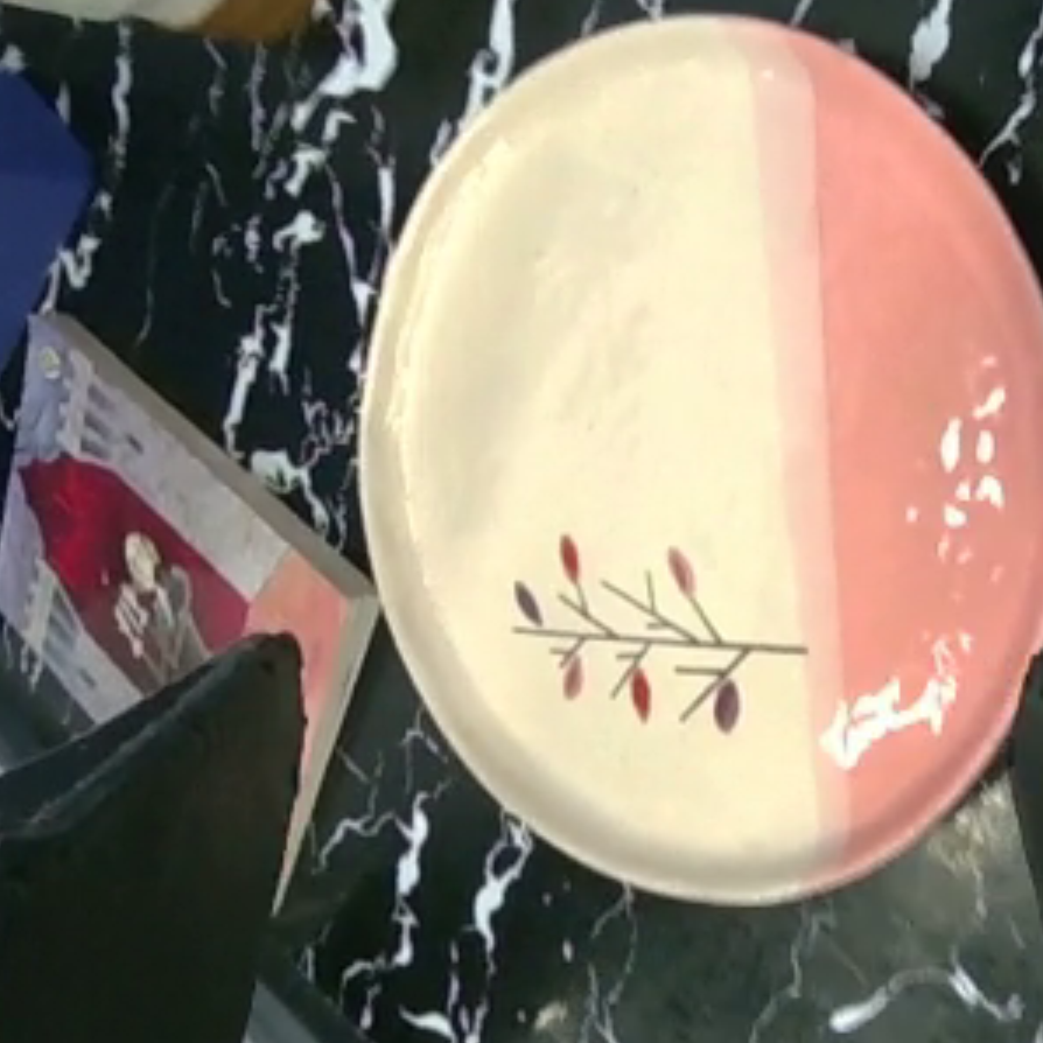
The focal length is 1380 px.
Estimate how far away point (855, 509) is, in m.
0.31
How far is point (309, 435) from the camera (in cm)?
43.0
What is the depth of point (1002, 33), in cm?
28.4
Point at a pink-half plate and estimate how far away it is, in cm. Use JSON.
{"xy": [722, 435], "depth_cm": 32.7}
